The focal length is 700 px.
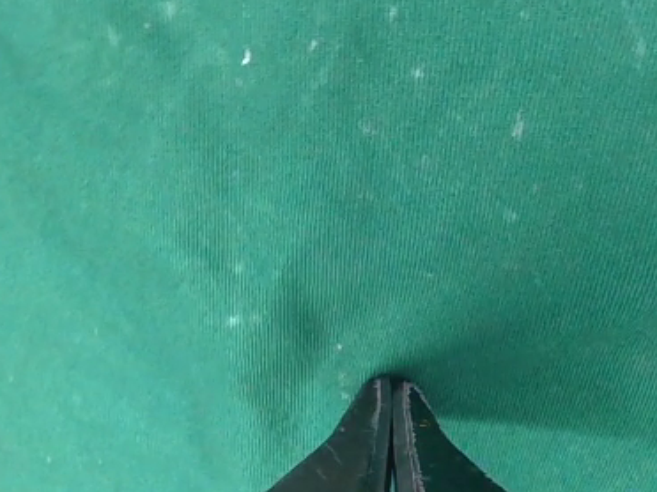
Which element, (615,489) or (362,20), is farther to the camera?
(615,489)

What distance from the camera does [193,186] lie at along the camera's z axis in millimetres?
138

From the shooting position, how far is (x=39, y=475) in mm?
191

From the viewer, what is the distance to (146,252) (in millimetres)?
149

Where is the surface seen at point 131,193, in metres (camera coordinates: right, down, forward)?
(-0.038, -0.010, 0.143)

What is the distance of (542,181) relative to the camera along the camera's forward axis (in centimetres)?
11.6

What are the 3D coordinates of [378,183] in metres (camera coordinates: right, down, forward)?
(0.009, -0.011, 0.126)

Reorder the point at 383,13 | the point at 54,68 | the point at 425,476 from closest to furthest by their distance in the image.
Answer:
1. the point at 425,476
2. the point at 383,13
3. the point at 54,68

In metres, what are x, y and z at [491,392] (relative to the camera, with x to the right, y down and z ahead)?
(0.033, 0.030, 0.138)

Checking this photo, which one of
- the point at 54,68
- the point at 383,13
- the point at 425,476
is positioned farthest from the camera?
the point at 54,68

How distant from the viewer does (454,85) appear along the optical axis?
0.372 ft

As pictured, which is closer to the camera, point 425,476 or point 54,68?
point 425,476

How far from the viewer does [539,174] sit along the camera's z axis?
0.115m

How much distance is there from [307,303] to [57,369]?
7.2 centimetres

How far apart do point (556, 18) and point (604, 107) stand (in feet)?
0.051

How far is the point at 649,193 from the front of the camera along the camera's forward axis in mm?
111

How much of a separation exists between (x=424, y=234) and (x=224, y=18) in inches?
1.95

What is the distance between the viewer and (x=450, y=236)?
126mm

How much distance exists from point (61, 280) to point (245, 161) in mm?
58

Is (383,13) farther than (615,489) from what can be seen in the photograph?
No

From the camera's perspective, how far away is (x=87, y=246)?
154 mm

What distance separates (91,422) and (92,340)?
2.5 centimetres

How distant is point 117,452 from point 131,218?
2.69 inches
